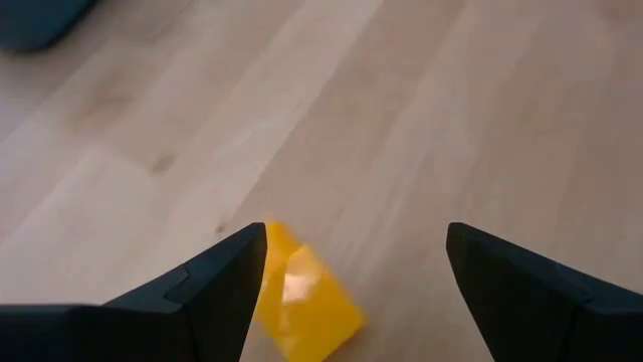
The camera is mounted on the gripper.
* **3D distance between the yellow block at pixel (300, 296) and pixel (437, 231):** 7.6 cm
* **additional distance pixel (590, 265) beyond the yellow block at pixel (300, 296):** 2.4 cm
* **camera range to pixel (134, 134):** 18.5 cm
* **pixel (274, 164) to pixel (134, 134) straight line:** 8.4 cm
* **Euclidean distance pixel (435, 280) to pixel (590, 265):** 7.6 cm
